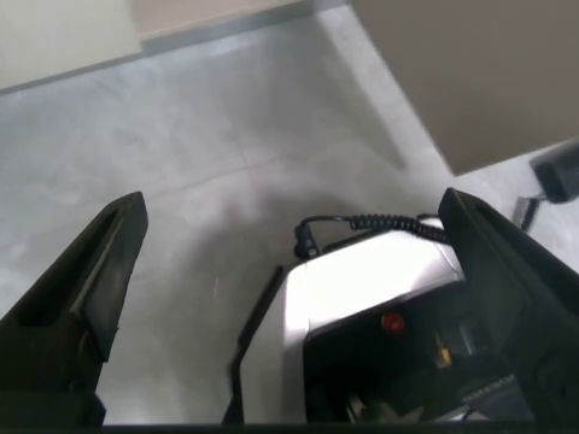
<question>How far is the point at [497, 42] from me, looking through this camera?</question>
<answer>552 millimeters</answer>
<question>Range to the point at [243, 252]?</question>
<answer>754 millimeters</answer>
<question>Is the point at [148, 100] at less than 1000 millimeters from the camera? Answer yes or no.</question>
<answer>yes</answer>
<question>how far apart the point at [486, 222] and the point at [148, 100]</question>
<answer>745 millimeters</answer>
